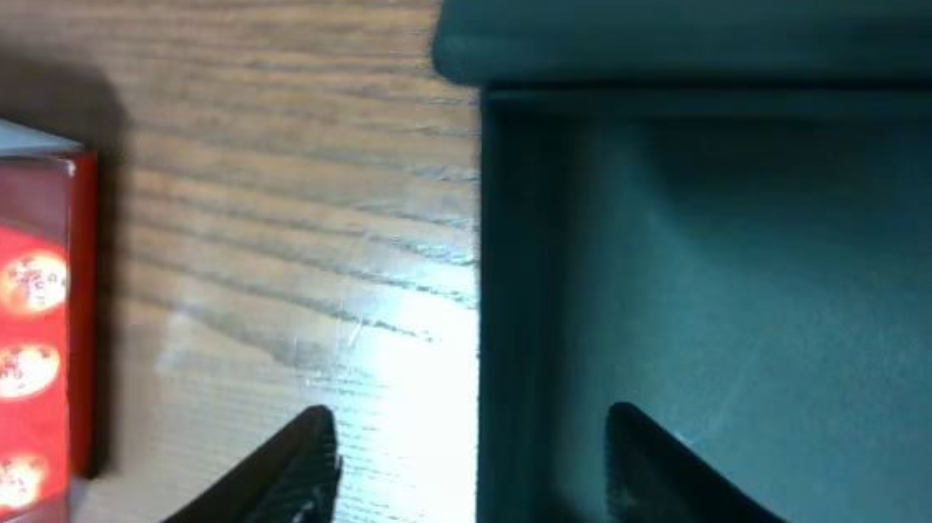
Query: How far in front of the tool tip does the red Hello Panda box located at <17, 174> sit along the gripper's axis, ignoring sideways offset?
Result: around 7.6 cm
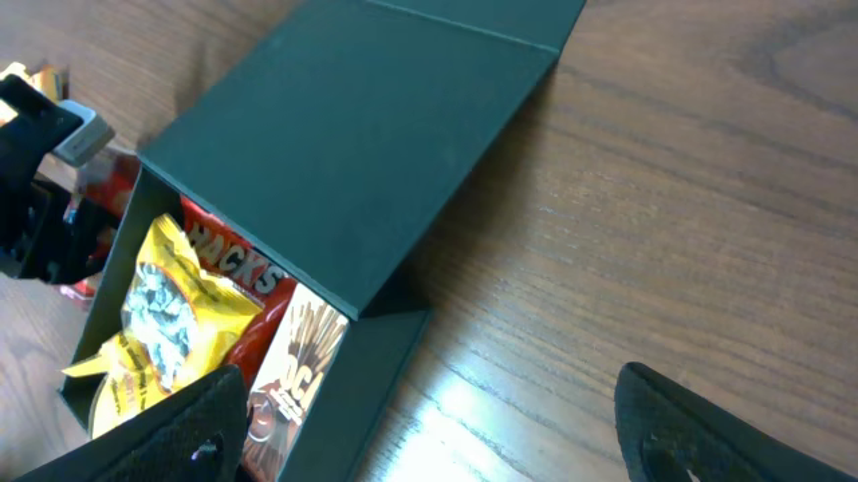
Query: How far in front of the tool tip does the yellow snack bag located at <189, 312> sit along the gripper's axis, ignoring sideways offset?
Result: around 15.1 cm
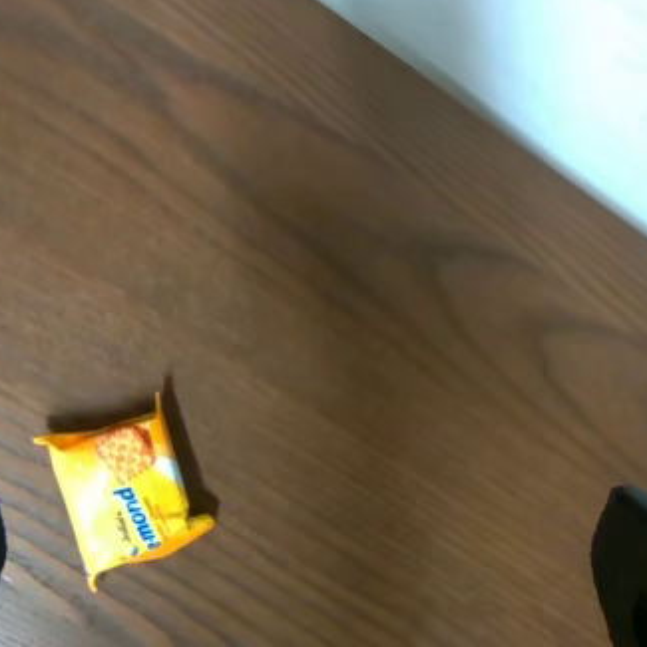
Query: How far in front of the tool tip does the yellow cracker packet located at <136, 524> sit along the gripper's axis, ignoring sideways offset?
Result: around 14.5 cm
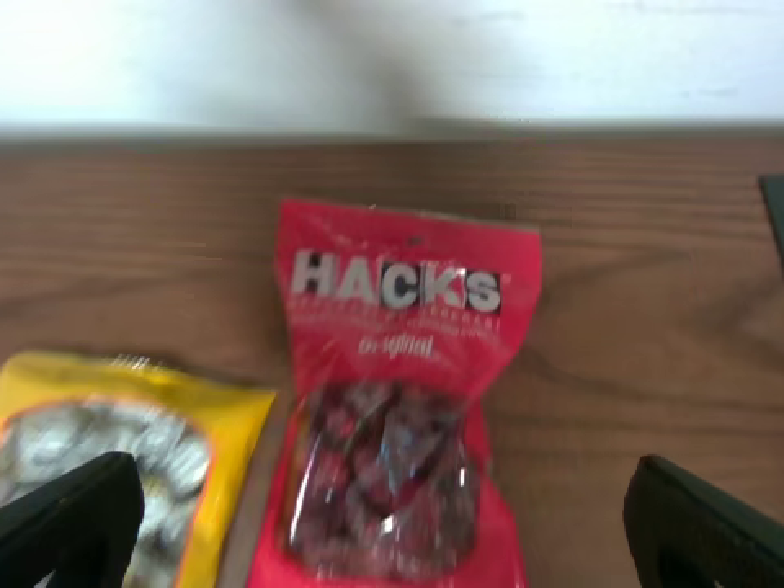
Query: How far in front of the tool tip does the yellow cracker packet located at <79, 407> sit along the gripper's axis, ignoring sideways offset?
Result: around 9.1 cm
